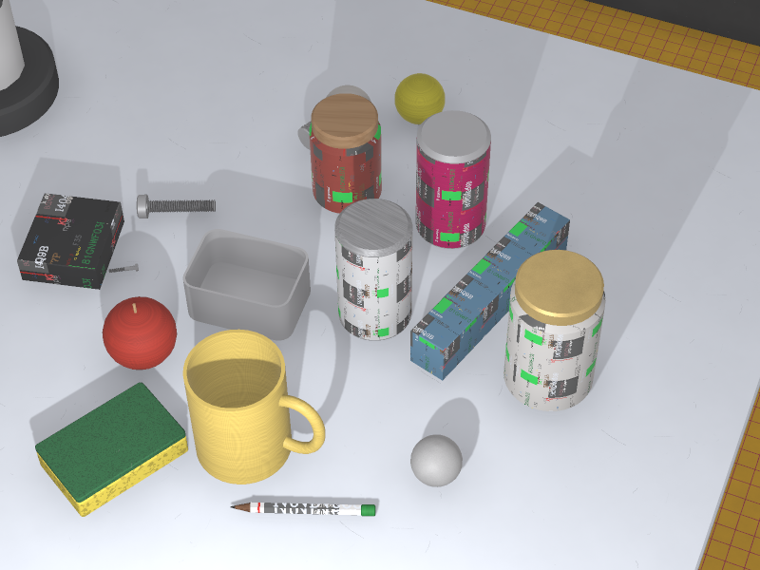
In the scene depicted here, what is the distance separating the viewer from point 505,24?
5.508 feet

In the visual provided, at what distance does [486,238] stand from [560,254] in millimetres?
195

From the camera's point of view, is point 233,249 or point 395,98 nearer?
point 233,249

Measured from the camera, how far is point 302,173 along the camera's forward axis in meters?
1.54

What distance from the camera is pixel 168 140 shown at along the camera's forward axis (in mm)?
1572

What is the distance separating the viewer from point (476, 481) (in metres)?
1.31

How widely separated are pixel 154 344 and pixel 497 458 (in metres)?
0.31

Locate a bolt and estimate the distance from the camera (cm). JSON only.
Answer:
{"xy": [171, 206], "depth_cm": 149.5}

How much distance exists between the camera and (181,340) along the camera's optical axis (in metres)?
1.41

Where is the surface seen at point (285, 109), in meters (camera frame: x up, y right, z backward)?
(0.177, -0.095, -1.598)

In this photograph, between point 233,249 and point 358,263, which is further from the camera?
point 233,249

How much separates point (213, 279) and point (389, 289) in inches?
7.44

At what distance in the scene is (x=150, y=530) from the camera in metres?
1.28

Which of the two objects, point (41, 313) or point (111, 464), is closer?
point (111, 464)

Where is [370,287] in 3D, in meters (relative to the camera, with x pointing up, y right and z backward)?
(-0.002, -0.008, -1.346)

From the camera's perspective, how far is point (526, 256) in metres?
1.41

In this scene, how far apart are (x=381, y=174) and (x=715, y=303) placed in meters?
0.33

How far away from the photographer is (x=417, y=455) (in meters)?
1.29
